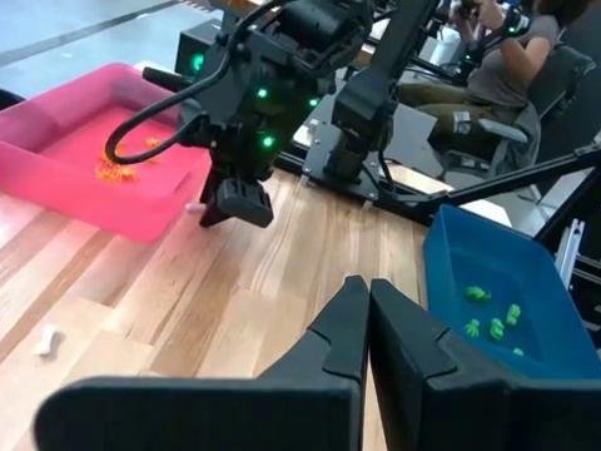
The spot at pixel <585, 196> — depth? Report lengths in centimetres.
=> 58
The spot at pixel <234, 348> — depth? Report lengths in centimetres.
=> 38
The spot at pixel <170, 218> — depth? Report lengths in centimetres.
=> 46
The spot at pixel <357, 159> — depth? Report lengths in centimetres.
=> 62
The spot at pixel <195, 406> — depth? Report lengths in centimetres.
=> 3
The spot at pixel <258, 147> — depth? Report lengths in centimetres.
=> 41
